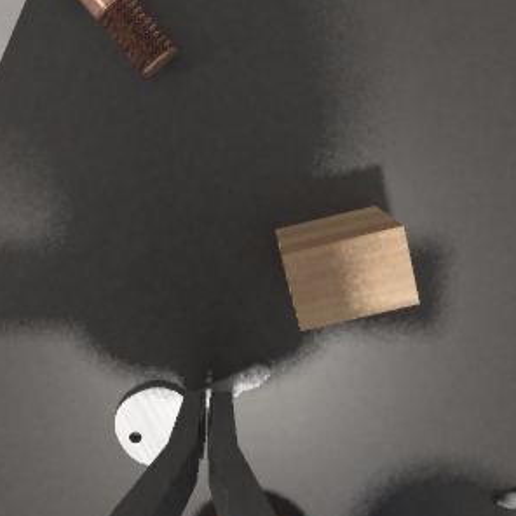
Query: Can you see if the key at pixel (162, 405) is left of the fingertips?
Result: Yes.
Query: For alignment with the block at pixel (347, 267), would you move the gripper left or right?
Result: Right.
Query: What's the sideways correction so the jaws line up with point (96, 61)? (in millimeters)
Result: Left 32 mm.
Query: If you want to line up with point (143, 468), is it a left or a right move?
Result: Left.
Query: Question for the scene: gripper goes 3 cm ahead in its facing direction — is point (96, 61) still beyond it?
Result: No.
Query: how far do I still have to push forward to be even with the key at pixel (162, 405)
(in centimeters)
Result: 0.7 cm.
